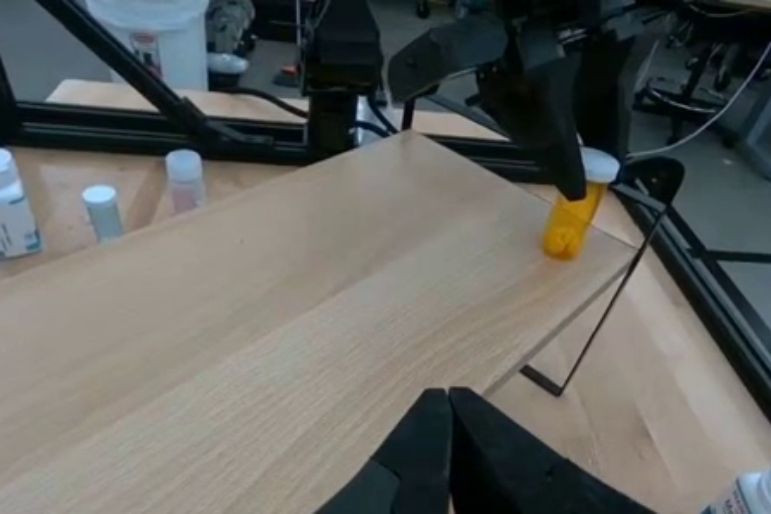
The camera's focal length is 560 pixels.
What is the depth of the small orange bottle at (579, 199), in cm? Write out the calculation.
Real span ≈ 6.3 cm
Edges: (553, 255), (602, 152)
Span in the image = √((602 − 553)² + (255 − 152)²) = 114 px
Distance from the camera = focal length × real span / span in the image = 560 × 6.3 / 114 = 30.9 cm
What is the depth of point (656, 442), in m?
0.425
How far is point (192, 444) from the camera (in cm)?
21.1
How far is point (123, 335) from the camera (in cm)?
24.5
